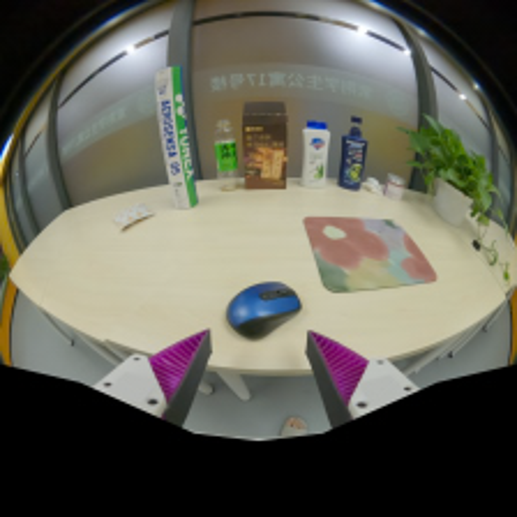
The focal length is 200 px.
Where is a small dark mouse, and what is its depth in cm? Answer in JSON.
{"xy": [257, 310], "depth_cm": 21.6}
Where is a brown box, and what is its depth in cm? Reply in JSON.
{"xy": [264, 125], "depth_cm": 43.4}
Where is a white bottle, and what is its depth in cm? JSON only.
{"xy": [317, 137], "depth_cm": 45.8}
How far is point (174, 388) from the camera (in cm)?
7.7
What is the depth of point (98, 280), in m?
0.302
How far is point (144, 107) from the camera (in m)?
0.526
